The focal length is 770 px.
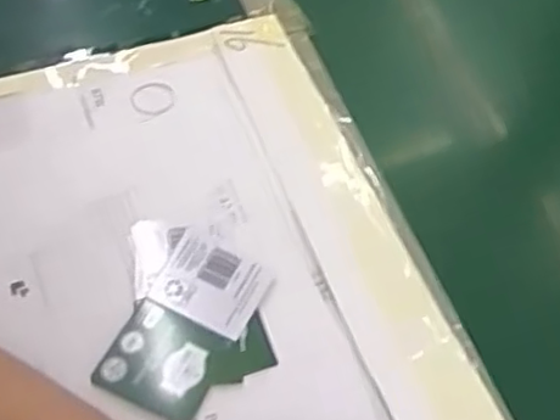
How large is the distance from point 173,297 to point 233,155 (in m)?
0.131

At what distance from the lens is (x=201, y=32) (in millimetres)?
674

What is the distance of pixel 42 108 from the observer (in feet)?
2.026

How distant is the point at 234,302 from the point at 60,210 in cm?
15.3

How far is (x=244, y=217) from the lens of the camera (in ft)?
1.838

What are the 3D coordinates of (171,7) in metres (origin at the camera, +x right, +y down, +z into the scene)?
(-0.099, -0.184, 0.695)

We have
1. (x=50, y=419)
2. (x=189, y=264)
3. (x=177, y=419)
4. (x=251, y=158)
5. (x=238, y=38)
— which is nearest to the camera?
(x=50, y=419)

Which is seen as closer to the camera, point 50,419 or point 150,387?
point 50,419

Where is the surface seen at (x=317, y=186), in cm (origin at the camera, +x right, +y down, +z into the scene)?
(2.8, -1.7, 57.0)

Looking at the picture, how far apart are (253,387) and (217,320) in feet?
0.170

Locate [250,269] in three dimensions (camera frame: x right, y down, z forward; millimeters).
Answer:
(-20, 41, 529)

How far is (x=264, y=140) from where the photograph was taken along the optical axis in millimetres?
600

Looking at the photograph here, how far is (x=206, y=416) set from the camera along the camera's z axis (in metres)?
0.479

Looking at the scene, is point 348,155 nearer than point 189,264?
No

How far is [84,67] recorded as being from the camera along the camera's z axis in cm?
64.6

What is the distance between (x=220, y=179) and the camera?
1.906 ft

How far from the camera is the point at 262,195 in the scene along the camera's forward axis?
57.2 cm

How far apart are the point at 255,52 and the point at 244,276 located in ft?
0.747

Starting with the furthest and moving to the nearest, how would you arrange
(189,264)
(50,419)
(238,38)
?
(238,38)
(189,264)
(50,419)

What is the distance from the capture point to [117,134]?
2.000ft

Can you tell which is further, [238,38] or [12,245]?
[238,38]

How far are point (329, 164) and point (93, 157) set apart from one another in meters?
0.182

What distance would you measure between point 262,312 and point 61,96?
255 mm
